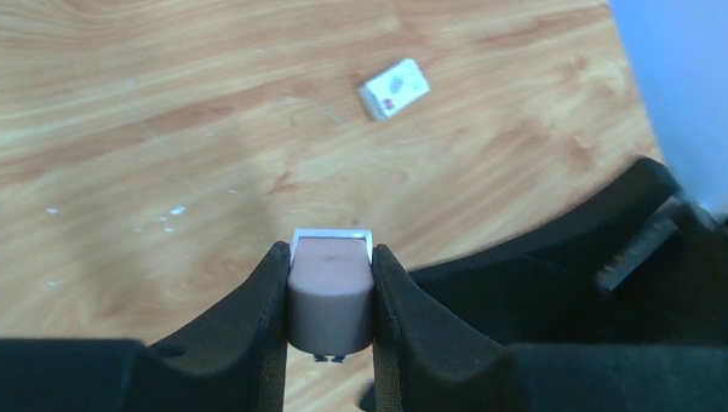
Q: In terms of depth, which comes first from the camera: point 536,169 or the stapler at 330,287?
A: Between point 536,169 and the stapler at 330,287, the one more in the foreground is the stapler at 330,287.
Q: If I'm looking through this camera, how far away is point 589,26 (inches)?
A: Along the camera's viewing axis, point 589,26 is 24.2 in out.
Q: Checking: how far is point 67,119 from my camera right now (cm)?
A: The distance from the camera to point 67,119 is 28.9 cm.
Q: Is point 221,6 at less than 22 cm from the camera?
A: no
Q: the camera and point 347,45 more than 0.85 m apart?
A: no
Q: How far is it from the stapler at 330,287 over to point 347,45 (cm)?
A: Measured in 3D, the distance from the stapler at 330,287 to point 347,45 is 32.6 cm.
